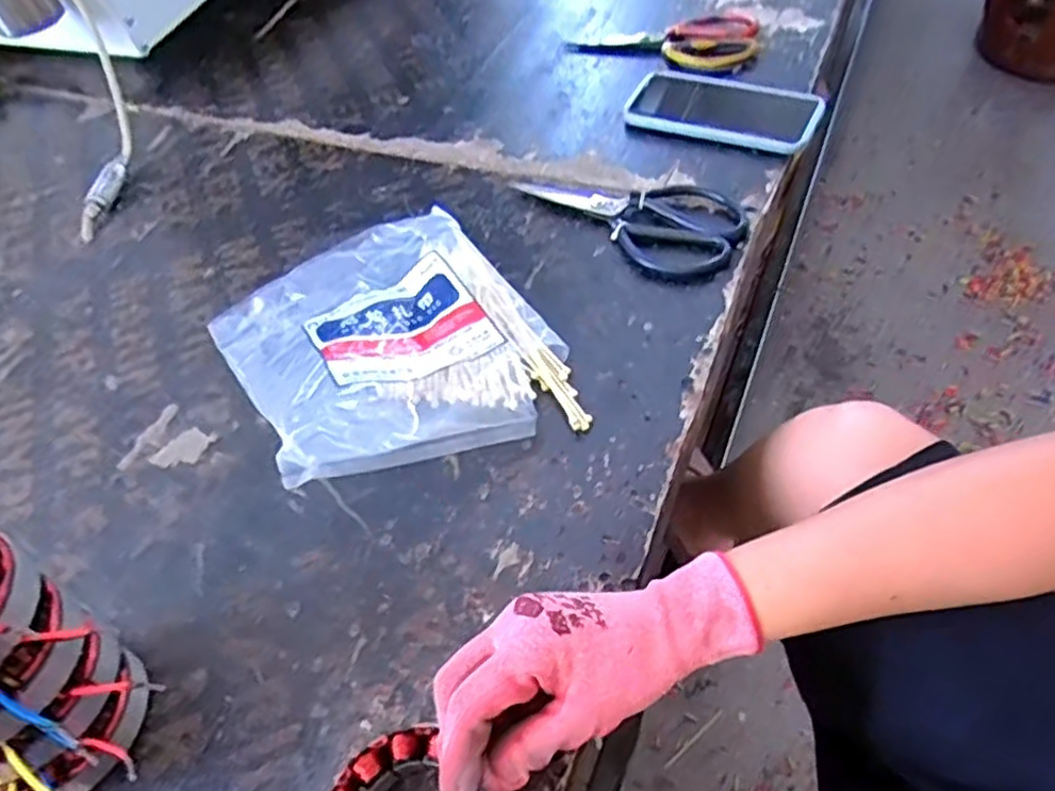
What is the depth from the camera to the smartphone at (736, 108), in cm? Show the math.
Opposite edges: (630, 97), (816, 129)
Physical span across the view ~ 17.2 cm
Span in pixels = sqrt((816 - 630)**2 + (129 - 97)**2) = 189 px
Focal length ~ 730 px
Distance = focal length * physical span / span in pixels = 730 * 17.2 / 189 = 66.4 cm
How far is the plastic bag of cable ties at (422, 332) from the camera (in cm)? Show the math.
Opposite edges: (254, 408), (535, 310)
Physical span across the view ~ 20.8 cm
Span in pixels = sqrt((535 - 254)**2 + (408 - 310)**2) = 298 px
Distance = focal length * physical span / span in pixels = 730 * 20.8 / 298 = 51.0 cm
